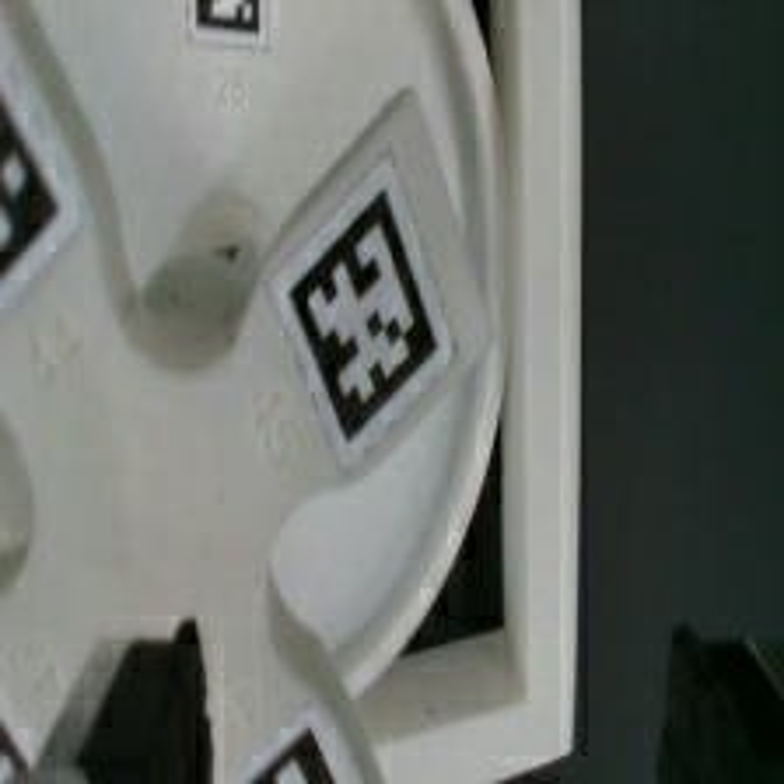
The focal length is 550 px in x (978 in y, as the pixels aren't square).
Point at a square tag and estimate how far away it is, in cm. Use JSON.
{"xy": [362, 316], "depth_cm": 10.0}
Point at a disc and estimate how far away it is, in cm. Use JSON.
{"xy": [246, 141], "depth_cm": 19.7}
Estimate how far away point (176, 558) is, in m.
0.103
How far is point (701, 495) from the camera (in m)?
0.255
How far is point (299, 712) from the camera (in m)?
0.112
